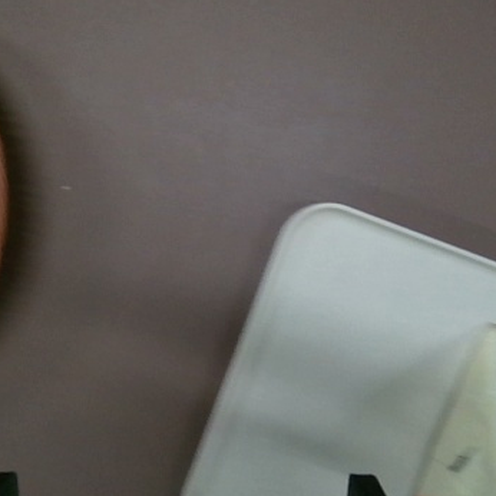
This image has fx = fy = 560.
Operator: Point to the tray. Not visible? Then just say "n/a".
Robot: 340,380
